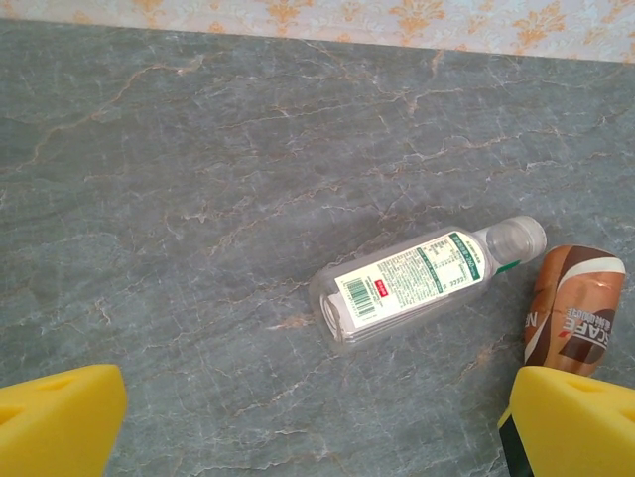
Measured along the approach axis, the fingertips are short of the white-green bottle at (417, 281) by 17cm.
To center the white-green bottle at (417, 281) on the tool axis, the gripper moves 7cm to the right and 8cm down.
